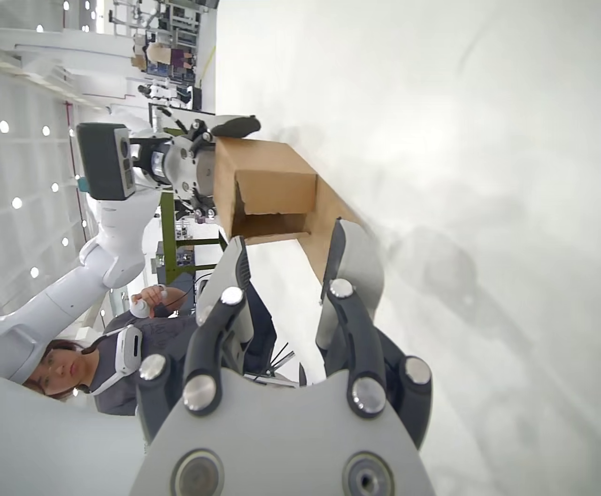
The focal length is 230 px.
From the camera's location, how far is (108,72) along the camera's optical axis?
405.5 cm

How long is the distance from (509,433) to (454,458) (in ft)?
0.148

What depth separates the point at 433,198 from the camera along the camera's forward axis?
0.119m

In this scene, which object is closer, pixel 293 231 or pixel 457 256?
pixel 457 256

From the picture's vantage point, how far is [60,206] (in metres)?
4.915

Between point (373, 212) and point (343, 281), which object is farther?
point (373, 212)

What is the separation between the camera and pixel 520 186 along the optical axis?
0.279 feet

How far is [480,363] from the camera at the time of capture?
10.1 cm

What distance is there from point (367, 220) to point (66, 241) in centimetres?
733.7

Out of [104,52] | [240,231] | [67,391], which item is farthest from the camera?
[104,52]

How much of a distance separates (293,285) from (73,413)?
1.341 ft

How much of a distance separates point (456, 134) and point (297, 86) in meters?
0.187

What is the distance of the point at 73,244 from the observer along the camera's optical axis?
518.3 centimetres

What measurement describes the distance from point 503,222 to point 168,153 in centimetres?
30.5

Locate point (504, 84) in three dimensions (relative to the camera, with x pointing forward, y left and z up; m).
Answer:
(0.085, -0.088, 0.065)

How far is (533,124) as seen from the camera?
0.079 metres

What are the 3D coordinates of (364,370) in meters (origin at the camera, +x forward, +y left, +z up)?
(0.062, -0.019, -0.038)

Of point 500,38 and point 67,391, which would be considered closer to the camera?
point 500,38

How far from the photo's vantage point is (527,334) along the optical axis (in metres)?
0.084

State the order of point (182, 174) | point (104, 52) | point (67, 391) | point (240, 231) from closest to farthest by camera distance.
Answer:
point (240, 231) < point (182, 174) < point (67, 391) < point (104, 52)

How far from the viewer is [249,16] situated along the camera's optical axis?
13.57 inches

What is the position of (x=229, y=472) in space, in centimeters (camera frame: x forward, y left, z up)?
(4.2, 1.4, -4.9)

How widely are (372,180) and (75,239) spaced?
7563 mm
